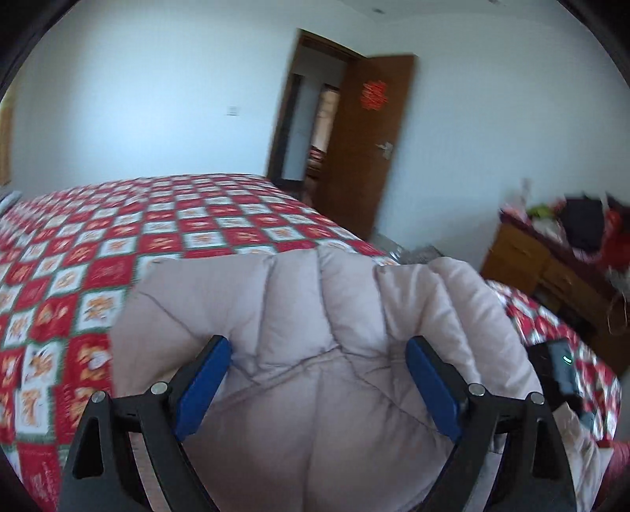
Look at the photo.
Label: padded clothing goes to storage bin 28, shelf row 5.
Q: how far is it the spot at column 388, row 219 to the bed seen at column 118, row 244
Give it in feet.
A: 7.2 feet
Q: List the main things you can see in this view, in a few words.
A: Padded garment, patterned bed cover, open door, wooden desk, gripper jaws
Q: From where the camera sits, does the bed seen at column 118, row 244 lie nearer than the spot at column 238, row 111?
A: Yes
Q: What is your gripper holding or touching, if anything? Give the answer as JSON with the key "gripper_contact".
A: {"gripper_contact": "pale padded, quilted fabric item"}
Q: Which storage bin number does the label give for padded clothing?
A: The label says padded clothing goes in storage bin 28.
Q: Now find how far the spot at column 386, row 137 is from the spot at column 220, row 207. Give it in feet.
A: 6.2 feet
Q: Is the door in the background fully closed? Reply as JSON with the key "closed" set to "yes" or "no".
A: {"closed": "no"}
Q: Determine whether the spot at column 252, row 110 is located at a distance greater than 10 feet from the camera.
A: No
